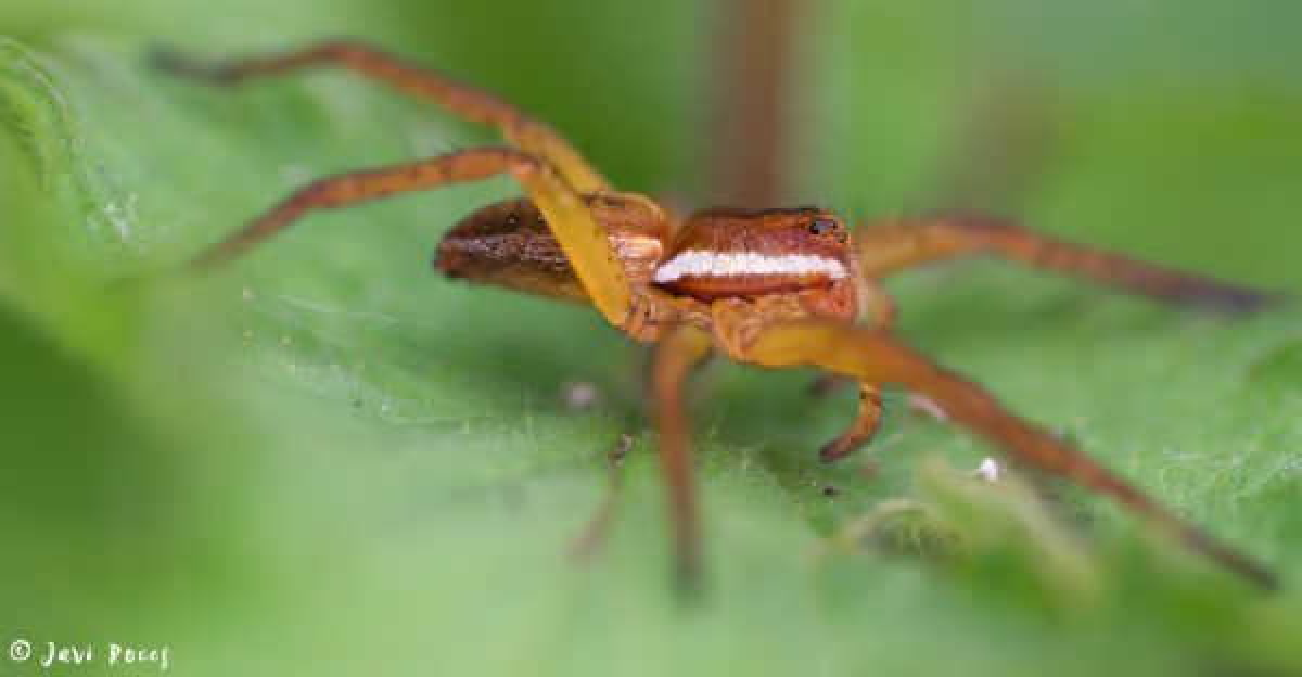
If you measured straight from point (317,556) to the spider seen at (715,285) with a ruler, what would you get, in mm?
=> 21 mm
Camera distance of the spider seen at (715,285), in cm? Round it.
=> 6 cm
